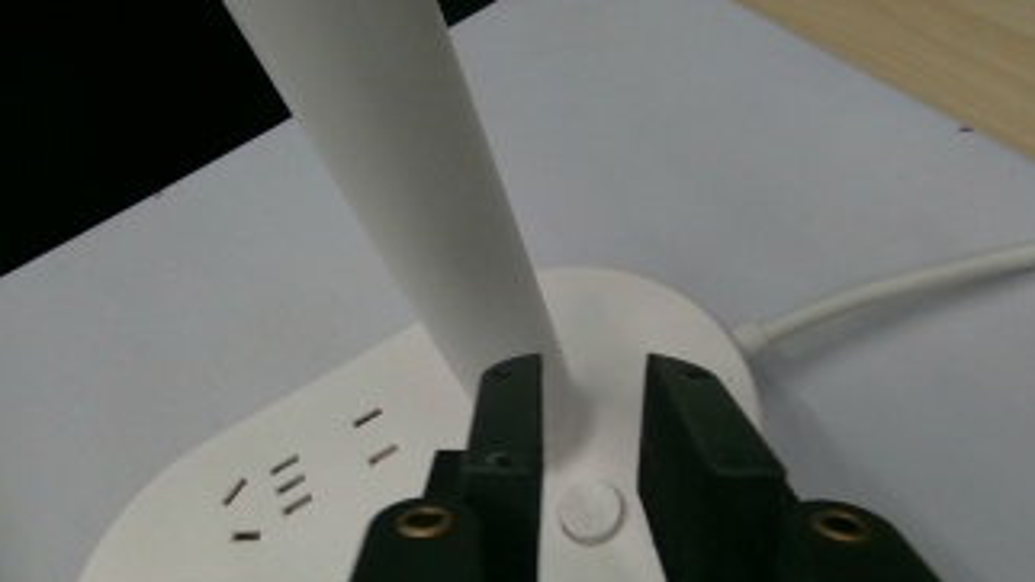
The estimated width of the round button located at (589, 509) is 14 millimetres.
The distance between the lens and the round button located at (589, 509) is 154 millimetres.
